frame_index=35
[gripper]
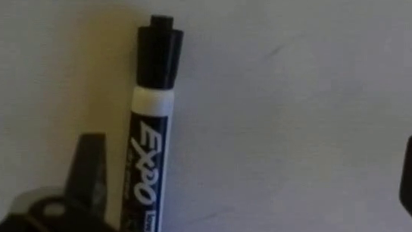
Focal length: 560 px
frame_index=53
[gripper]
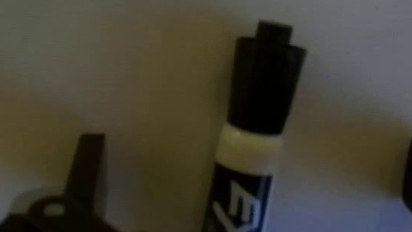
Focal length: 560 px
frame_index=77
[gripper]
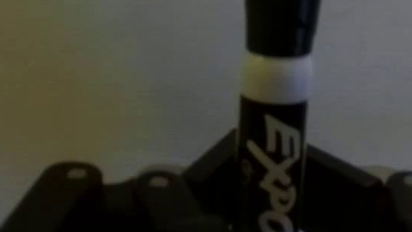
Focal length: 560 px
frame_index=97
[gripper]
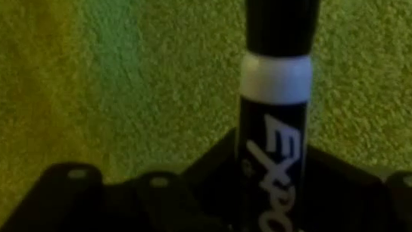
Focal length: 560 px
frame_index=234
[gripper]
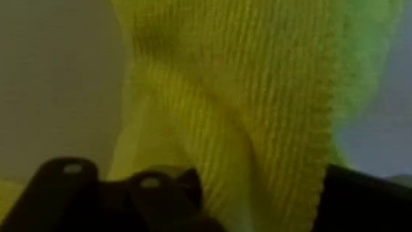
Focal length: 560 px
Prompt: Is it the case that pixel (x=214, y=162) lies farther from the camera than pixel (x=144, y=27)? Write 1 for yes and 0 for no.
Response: 0

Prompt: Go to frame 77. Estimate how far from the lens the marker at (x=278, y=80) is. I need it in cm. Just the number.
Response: 12.9

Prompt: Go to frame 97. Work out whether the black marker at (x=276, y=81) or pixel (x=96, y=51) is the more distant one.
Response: pixel (x=96, y=51)

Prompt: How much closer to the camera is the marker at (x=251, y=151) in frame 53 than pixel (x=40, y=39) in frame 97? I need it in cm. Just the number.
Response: 4.4

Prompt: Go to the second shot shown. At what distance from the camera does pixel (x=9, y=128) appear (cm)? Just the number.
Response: 15.8

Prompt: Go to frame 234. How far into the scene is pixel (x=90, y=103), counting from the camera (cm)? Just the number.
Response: 21.9

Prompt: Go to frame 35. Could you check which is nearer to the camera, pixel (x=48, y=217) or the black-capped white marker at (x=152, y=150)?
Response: pixel (x=48, y=217)

